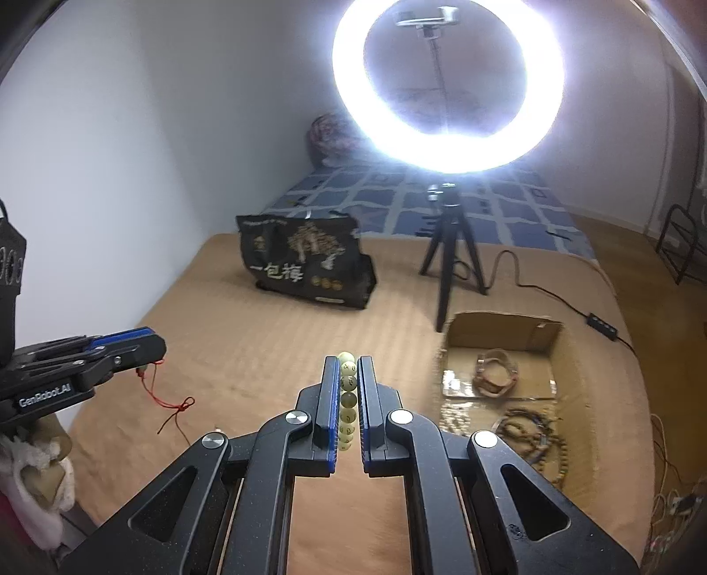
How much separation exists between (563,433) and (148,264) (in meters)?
0.794

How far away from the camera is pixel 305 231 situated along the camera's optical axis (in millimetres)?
385

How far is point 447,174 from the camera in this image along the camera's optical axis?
29.5cm

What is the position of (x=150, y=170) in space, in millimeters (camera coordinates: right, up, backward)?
(-448, 281, -447)

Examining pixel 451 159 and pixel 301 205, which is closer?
pixel 451 159

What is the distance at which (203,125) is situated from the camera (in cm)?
54.9

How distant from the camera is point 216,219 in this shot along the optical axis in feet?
2.252

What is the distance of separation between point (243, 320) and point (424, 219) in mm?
482

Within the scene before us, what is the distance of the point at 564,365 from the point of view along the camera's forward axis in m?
0.246

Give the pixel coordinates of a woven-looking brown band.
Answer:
(495, 376)

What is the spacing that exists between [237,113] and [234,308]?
0.619 meters

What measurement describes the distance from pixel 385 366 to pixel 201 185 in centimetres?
63.8

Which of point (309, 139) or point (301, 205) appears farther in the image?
point (309, 139)

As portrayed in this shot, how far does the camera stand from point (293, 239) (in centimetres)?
40.7

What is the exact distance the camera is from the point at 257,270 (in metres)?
0.468

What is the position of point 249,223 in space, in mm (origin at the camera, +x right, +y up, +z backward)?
(-165, 119, -428)

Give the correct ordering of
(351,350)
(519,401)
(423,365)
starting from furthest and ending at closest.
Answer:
(351,350)
(423,365)
(519,401)

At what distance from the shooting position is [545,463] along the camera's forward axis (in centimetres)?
19.2
